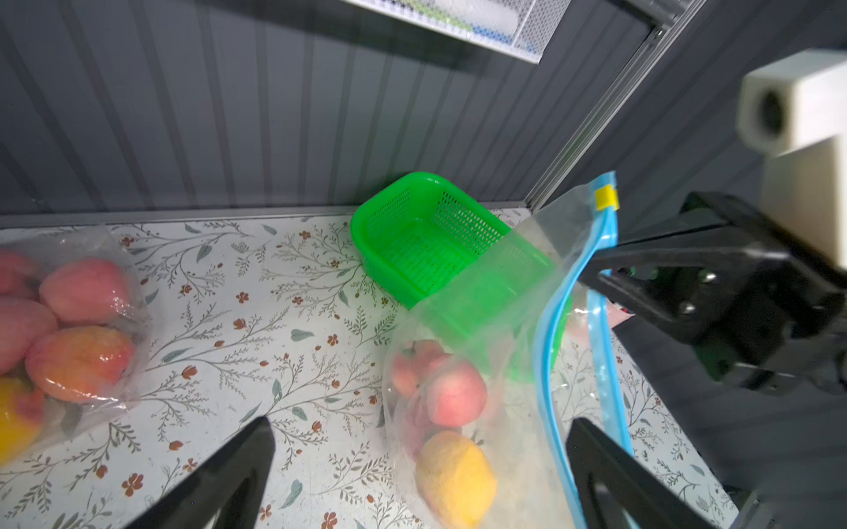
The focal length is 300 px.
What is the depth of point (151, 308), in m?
0.386
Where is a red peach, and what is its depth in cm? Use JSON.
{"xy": [77, 360], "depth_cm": 28.5}
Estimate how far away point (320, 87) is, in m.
0.421
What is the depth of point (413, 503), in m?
0.353
